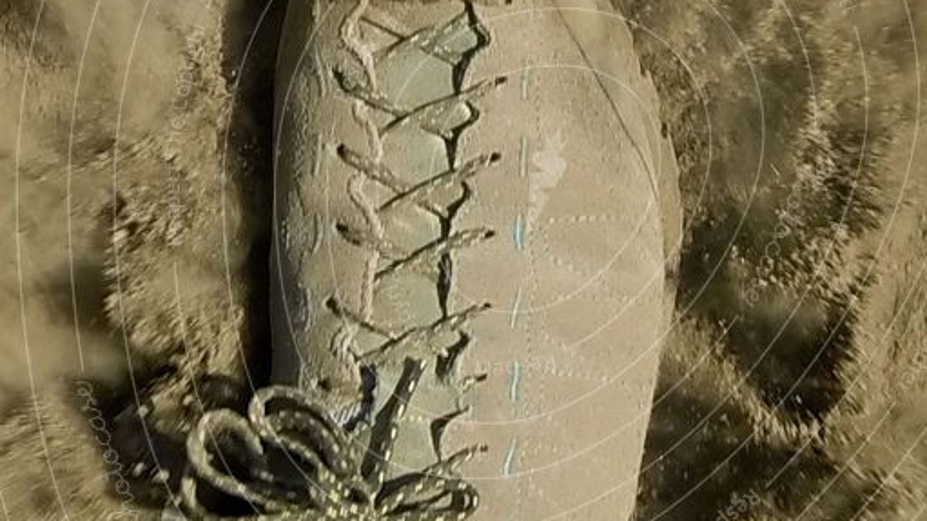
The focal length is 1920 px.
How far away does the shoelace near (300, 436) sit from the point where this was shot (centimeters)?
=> 51.9cm
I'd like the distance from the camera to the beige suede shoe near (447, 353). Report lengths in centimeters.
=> 52.2cm
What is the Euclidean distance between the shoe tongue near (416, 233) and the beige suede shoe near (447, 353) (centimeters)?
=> 3.4cm
